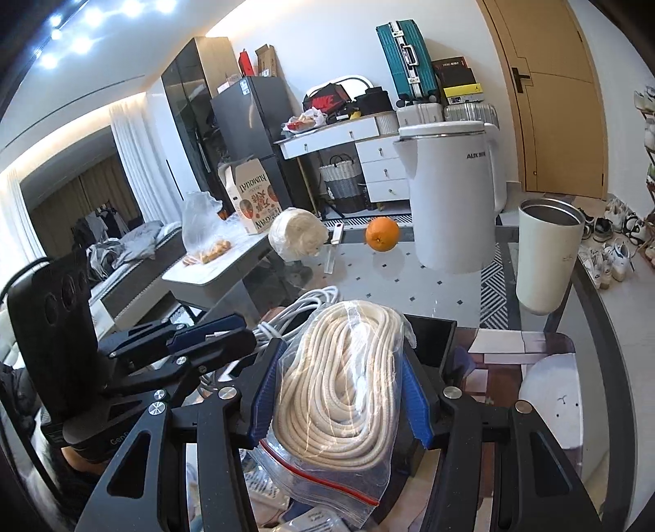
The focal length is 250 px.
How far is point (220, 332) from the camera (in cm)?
15.8
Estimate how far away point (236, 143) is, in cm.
186.6
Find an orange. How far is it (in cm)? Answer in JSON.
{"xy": [383, 231], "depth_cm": 43.8}
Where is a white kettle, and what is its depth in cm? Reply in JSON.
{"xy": [458, 189], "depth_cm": 29.0}
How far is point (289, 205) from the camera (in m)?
2.078
